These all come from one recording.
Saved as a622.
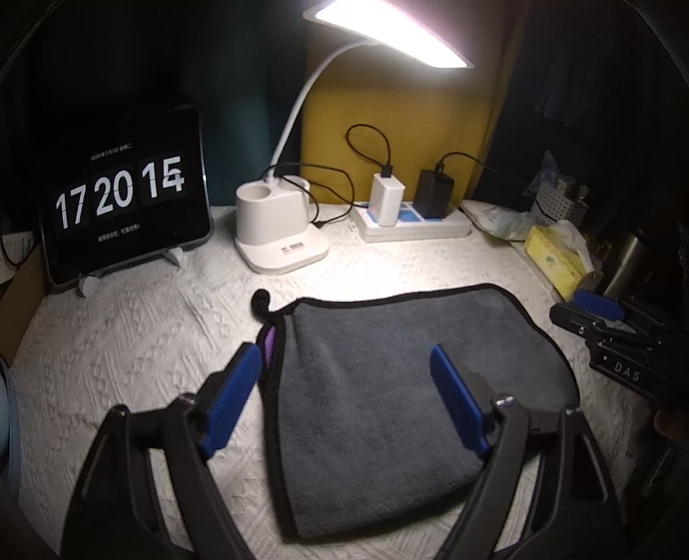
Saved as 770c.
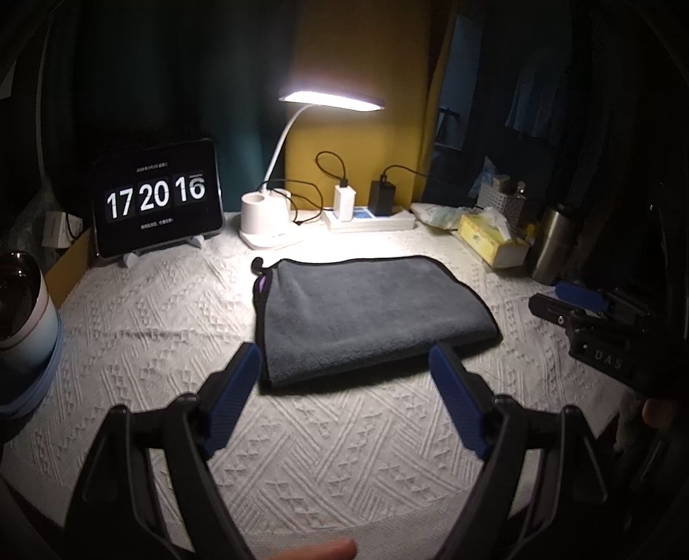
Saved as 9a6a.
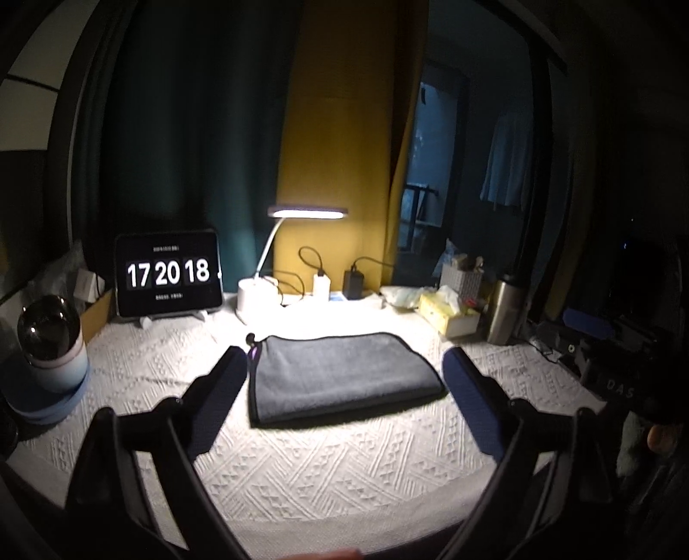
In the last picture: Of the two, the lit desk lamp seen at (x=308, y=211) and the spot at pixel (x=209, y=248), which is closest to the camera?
lit desk lamp seen at (x=308, y=211)
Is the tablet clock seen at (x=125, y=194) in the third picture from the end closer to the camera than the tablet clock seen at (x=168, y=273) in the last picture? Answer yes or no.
Yes.
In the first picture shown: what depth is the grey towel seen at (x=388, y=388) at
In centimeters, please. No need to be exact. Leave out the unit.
19
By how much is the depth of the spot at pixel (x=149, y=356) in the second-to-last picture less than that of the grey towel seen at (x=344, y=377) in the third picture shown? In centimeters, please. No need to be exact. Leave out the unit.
18
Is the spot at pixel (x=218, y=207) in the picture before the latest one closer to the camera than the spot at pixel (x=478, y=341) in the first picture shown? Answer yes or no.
No.
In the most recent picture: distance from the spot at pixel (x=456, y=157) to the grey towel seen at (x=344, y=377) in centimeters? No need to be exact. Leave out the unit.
245
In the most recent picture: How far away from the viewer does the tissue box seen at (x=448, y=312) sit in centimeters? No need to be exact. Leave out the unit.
53
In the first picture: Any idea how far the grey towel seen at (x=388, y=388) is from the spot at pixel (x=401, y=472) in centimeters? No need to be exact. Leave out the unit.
7
